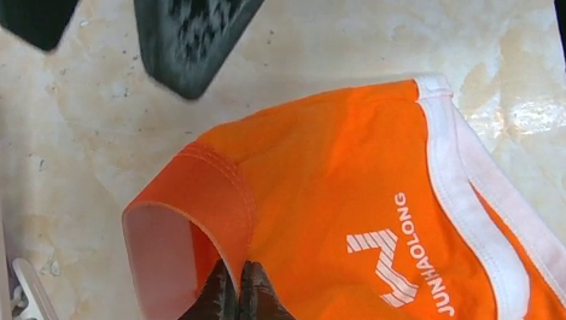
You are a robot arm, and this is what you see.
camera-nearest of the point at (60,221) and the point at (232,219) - the point at (232,219)
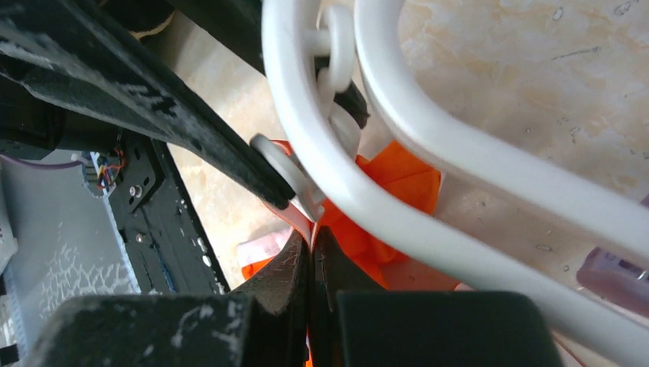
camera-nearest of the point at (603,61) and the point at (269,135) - the point at (603,61)
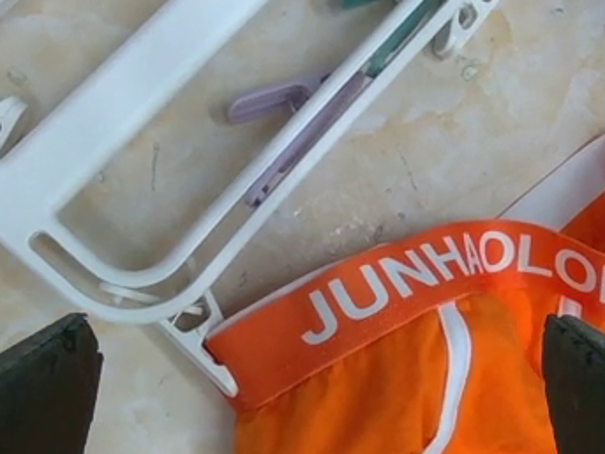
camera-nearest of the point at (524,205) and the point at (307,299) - the point at (307,299)
